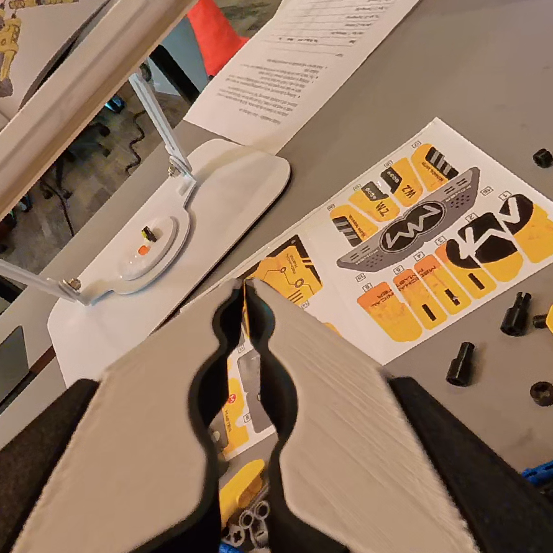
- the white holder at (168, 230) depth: 15 in
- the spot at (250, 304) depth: 5 in
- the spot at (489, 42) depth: 12 in
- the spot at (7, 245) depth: 138 in
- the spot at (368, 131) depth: 13 in
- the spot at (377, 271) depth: 10 in
